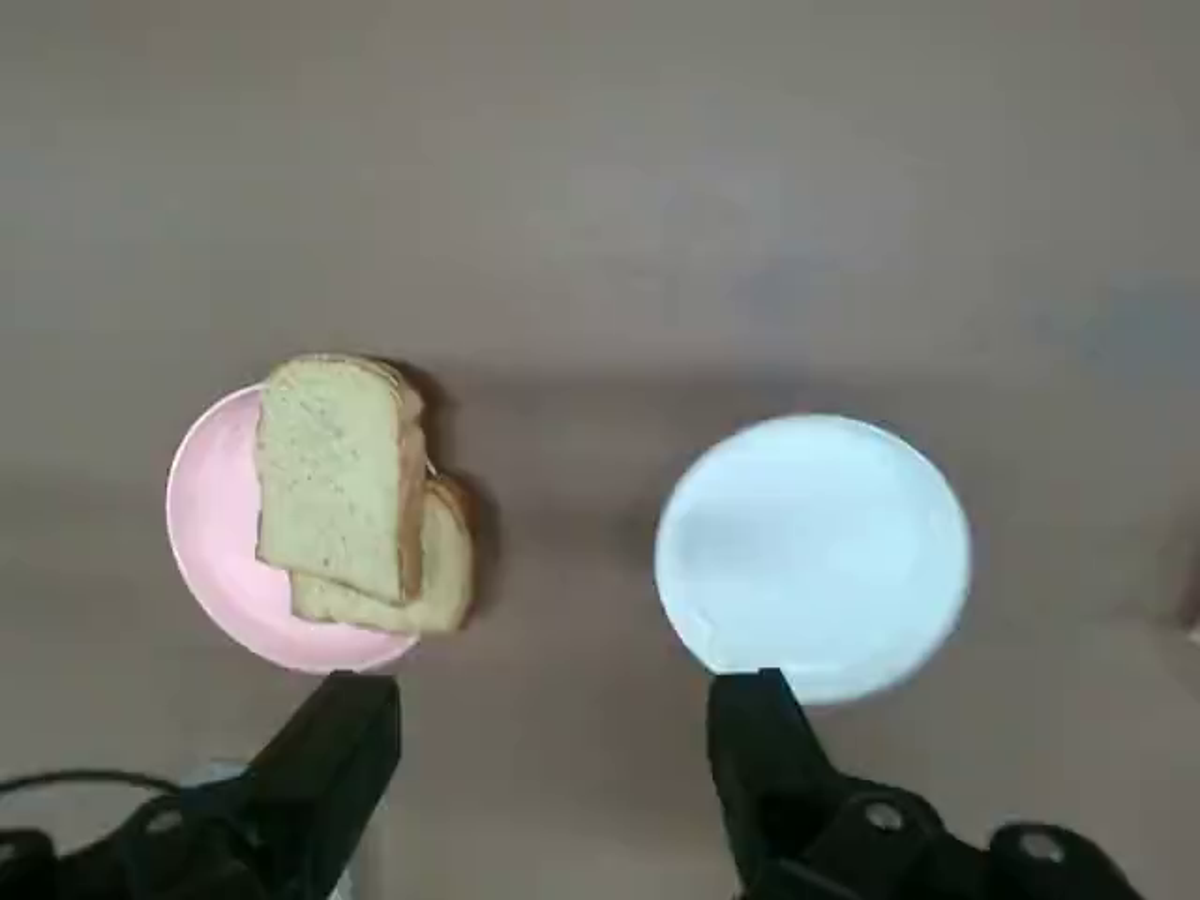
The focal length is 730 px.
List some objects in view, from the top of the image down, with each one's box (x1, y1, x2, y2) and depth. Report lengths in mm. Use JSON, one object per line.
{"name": "bread slice", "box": [255, 356, 426, 604], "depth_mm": 426}
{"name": "pink plate", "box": [165, 386, 416, 673], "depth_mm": 486}
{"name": "white plate", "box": [654, 414, 971, 703], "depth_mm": 452}
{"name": "bread slice", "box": [291, 478, 472, 634], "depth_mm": 440}

